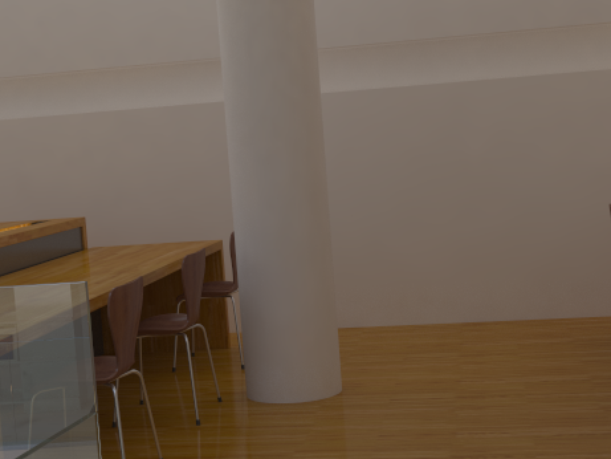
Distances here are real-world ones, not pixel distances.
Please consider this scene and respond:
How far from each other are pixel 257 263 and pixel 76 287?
5.91ft

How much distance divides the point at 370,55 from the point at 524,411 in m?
2.96

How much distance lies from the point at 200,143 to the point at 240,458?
3.06 meters

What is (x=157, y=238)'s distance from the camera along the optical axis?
707 centimetres

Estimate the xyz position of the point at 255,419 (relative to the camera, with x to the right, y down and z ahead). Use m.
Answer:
(-0.21, 0.78, 4.82)

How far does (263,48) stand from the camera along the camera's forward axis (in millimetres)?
4965

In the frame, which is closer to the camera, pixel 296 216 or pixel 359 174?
pixel 296 216

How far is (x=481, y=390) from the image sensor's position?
5083 mm

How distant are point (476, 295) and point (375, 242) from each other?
0.65 meters

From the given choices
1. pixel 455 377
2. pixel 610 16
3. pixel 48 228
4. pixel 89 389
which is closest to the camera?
pixel 89 389

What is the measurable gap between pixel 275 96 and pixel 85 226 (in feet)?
6.60

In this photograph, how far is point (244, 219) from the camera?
509 centimetres

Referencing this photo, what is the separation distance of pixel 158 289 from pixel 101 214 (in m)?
0.82

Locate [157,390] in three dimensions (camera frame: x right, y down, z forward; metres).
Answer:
(-0.70, 0.76, 5.53)

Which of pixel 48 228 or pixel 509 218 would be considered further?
pixel 509 218

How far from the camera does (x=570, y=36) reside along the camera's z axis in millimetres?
6834

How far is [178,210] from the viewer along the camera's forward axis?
23.1ft

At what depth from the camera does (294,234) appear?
5031 mm

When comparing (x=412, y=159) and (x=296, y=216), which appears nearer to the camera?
(x=296, y=216)

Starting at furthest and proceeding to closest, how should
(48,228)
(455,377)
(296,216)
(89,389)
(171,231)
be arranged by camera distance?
(171,231) > (48,228) > (455,377) > (296,216) > (89,389)

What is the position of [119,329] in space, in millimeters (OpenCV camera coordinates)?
(-618, 333, 3894)

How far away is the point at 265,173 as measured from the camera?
5011mm

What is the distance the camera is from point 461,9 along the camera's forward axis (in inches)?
264
